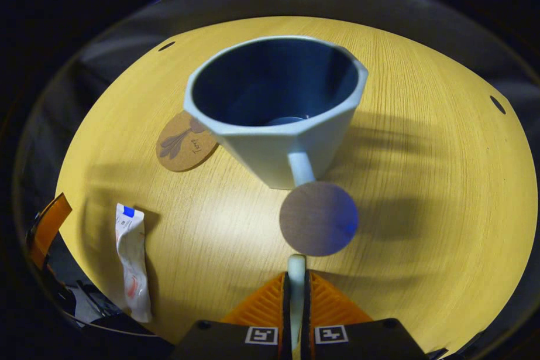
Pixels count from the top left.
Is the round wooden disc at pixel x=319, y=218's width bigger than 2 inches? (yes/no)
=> No
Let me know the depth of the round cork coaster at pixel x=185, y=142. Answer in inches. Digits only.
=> 5.7
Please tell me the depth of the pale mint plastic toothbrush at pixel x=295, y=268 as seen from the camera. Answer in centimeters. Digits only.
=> 11.8
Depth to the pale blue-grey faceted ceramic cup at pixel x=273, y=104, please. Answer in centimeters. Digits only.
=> 11.1
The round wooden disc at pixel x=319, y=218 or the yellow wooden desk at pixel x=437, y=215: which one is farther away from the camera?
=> yellow wooden desk
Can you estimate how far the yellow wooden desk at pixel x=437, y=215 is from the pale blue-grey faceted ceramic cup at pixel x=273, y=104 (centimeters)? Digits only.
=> 15.7
